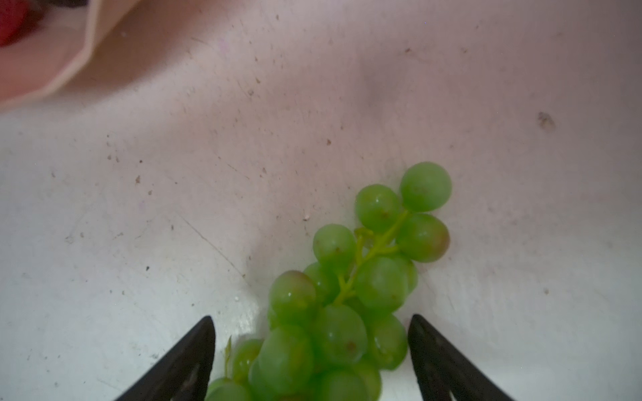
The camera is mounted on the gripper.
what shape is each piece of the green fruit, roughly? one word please round
distance from camera to the table at (312, 104)? 4.2 in, roughly.
I want to know how far the table at (312, 104) is from pixel (166, 304). That's roughly 4.9 in.
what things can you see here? there's a bunch of green grapes on a speckled white surface, two dark gripper fingers, and part of a pale container with something red and something dark in it.
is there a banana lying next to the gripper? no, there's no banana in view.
Q: distance between pixel (444, 314) and pixel (516, 213)? Straight line: 2.1 in.
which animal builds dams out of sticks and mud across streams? a beaver
